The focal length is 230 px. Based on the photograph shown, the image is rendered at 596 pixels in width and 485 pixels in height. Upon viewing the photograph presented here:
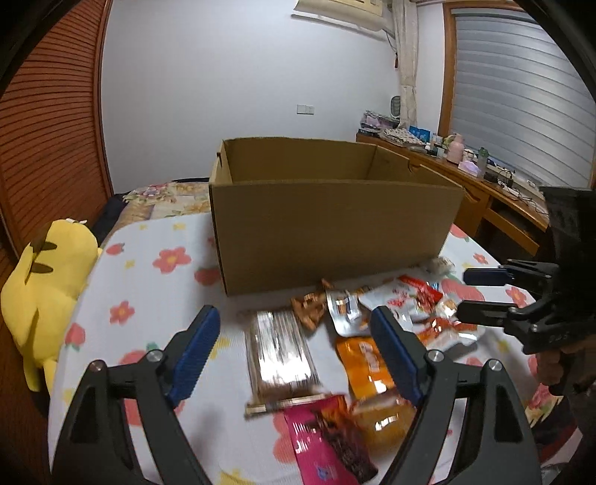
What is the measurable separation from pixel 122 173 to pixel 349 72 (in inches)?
92.37

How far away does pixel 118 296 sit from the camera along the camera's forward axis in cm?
20.5

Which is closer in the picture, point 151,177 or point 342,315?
point 342,315

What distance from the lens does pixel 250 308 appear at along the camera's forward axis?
221 millimetres

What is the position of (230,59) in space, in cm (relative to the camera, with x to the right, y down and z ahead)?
(-54.8, -155.8, 136.4)

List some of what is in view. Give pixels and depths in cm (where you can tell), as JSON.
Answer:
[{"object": "pink packet", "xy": [328, 444]}, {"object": "orange packet", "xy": [367, 362], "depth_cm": 16.6}, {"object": "open cardboard box", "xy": [335, 228], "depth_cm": 21.1}, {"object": "bed", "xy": [168, 194], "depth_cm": 104.6}, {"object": "wooden sideboard", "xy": [503, 209]}, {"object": "clear-wrapped biscuit pack", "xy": [283, 351]}]

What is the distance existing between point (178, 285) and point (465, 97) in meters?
2.239

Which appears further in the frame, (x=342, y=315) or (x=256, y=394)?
(x=342, y=315)

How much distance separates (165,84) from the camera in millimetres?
1293

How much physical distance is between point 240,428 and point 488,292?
1.177ft

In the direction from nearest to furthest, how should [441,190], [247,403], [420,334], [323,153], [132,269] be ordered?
[247,403] < [420,334] < [441,190] < [132,269] < [323,153]

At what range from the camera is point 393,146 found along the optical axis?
1672 mm

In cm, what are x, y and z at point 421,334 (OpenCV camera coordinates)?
(12.0, 8.4, 18.6)

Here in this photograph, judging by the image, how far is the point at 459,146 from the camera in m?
1.253

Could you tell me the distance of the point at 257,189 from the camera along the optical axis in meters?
0.168

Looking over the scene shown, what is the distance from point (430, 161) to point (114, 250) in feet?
5.743

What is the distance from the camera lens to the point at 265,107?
1.726 m

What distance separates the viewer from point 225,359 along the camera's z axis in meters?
0.172
